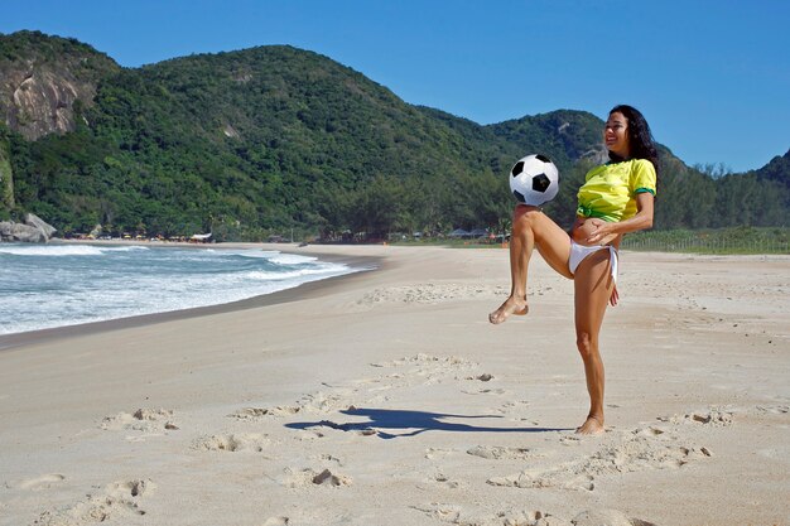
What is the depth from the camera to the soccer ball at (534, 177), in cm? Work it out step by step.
Opposite edges: (534, 154), (534, 206)
Physical size across the line of sight ≈ 29.3 cm
Apparent size = 206 − 154 = 52 px
Focal length ≈ 770 px
Depth = focal length × physical size ÷ apparent size = 770 × 29.3 ÷ 52 = 433.9 cm
